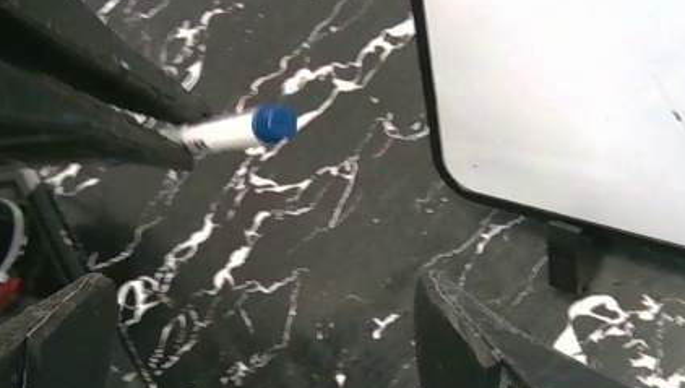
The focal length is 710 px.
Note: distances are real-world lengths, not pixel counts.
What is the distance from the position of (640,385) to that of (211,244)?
9.45 inches

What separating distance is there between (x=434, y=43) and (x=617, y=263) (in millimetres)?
122

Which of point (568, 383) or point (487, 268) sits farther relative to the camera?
point (487, 268)

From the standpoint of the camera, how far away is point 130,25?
523 millimetres

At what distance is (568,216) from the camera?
293 mm

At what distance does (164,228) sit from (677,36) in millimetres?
312

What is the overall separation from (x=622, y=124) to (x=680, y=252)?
5.8 centimetres

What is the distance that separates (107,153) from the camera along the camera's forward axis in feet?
0.692

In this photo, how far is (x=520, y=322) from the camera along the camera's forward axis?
31.5 centimetres

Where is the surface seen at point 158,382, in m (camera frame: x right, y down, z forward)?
(-0.107, 0.109, 0.401)

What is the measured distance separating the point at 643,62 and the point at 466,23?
0.064 m

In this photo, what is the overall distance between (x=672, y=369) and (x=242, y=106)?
0.910ft

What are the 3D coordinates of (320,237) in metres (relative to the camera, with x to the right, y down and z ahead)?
(-0.012, 0.024, 0.380)

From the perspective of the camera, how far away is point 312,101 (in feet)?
1.357

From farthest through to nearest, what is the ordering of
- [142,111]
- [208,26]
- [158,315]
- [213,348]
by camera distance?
[208,26] > [158,315] > [213,348] > [142,111]

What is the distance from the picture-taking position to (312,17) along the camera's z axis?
435 millimetres

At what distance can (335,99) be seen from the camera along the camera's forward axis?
1.333 ft

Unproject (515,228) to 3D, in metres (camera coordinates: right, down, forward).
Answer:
(0.079, 0.016, 0.331)

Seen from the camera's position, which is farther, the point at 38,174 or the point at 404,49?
the point at 38,174

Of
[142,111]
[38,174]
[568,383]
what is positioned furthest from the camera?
[38,174]

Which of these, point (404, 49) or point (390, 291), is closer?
point (390, 291)

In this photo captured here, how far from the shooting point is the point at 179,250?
425 millimetres

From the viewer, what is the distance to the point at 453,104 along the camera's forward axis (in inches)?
11.57
